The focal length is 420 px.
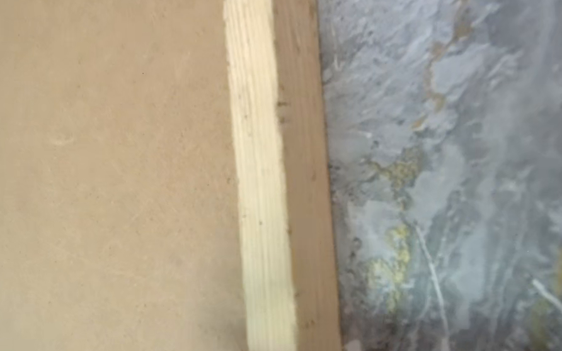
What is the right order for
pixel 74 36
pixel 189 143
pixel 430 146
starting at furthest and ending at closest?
pixel 74 36 → pixel 189 143 → pixel 430 146

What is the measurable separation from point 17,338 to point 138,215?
11.1 centimetres

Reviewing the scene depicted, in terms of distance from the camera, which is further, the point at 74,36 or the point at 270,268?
the point at 74,36

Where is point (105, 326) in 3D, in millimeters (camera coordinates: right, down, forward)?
(-63, 51, 144)

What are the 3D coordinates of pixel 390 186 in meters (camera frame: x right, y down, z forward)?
(0.024, 0.002, 0.100)

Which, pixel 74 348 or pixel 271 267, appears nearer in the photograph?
pixel 271 267

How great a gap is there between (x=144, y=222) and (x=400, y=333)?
79 mm

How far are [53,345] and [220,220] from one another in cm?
10.7

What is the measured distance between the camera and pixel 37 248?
170 mm

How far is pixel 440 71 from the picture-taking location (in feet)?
0.307

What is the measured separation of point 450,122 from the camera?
0.304 feet

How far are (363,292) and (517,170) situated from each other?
0.040 metres

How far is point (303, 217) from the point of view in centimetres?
9.8

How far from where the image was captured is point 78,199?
0.151 metres

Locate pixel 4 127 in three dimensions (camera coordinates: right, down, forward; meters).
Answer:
(-0.131, -0.021, 0.185)

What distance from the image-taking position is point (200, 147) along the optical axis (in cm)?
11.6

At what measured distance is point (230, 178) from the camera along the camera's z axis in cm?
11.4

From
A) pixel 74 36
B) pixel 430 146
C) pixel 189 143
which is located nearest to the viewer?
pixel 430 146

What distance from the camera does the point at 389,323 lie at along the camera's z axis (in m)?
0.100

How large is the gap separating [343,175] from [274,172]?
0.020 meters

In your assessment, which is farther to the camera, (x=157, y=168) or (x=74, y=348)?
(x=74, y=348)

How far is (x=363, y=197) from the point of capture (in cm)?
10.3

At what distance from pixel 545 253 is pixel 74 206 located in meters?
0.144
